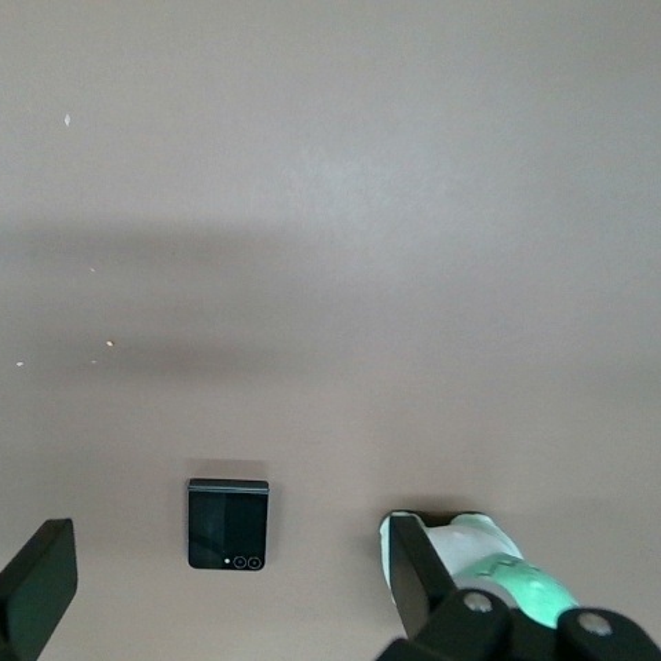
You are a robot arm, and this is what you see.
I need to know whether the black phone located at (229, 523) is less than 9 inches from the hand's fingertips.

no

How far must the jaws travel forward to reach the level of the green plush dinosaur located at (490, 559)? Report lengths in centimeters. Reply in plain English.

Only counting the approach direction, the green plush dinosaur located at (490, 559) is forward of the fingertip plane by 18.7 centimeters.

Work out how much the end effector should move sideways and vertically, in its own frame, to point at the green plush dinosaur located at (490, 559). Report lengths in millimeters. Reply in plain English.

The alignment correction needed for the green plush dinosaur located at (490, 559) in the gripper's frame is 167 millimeters right and 120 millimeters down.

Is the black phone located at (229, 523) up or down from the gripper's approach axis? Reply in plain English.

For pointing at the black phone located at (229, 523), the required vertical shift in the end effector's frame is down.

